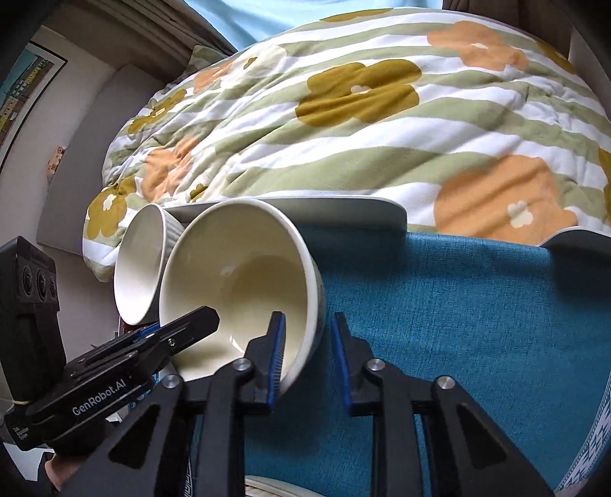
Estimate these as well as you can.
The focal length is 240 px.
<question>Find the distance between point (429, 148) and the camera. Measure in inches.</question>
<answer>I'd say 12.1in.</answer>
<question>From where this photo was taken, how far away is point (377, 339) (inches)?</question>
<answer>Around 5.3in.</answer>
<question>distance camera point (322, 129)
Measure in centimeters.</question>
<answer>41.6cm or so.</answer>
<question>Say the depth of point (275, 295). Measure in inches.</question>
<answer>Point (275, 295) sits about 6.2in away.</answer>
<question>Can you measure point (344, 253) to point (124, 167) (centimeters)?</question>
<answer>Around 101.6cm.</answer>
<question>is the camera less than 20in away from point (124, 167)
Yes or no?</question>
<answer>No</answer>
